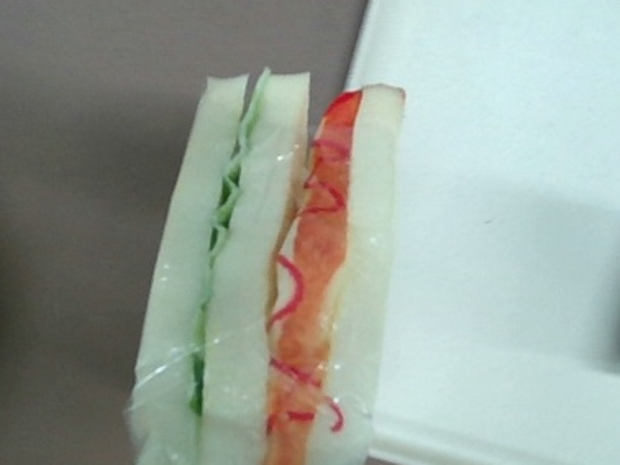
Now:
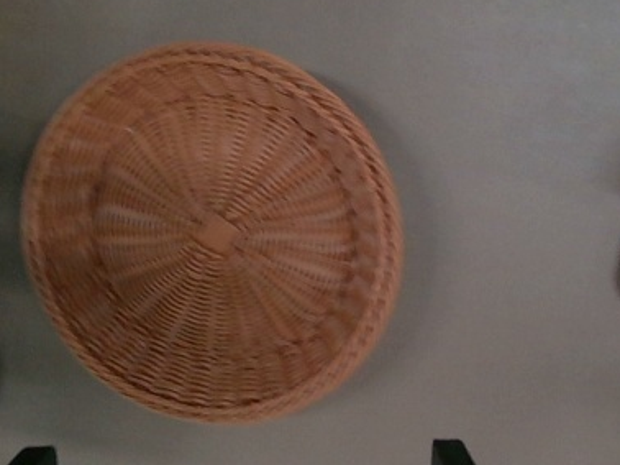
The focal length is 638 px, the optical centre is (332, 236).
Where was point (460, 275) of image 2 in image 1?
[32, 348]
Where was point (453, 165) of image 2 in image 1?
[14, 178]
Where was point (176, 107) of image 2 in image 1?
out of view
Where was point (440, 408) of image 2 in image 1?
out of view
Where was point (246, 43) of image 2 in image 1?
out of view
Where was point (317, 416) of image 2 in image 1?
out of view
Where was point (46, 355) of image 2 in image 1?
out of view
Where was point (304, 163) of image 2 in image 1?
out of view
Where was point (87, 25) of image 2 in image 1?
out of view
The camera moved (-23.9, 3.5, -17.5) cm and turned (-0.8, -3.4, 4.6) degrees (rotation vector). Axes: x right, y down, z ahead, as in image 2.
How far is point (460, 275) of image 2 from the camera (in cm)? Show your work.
Same point in image 1: (32, 348)
Lens distortion: small
Corrected for the turn = (32, 348) rotated by (0.8, 3.4, -4.6) degrees = (87, 358)
Shift in x = 87 - 460 = -373 px
Pixels from centre = 87 - 332 = -245 px
Depth = (focal length * move right - pixels from centre * move ahead) / shift = (638 * (-23.9) - (-245) * (-17.5)) / (-373) = (-15248.2 - 4287.5) / (-373) = -19535.7 / (-373) = 52.4 cm
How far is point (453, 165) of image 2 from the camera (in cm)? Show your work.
Same point in image 1: (14, 178)
Lens distortion: small
Corrected for the turn = (14, 178) rotated by (0.8, 3.4, -4.6) degrees = (56, 194)
Shift in x = 56 - 453 = -397 px
Pixels from centre = 56 - 332 = -276 px
Depth = (focal length * move right - pixels from centre * move ahead) / shift = (638 * (-23.9) - (-276) * (-17.5)) / (-397) = (-15248.2 - 4830) / (-397) = -20078.2 / (-397) = 50.6 cm
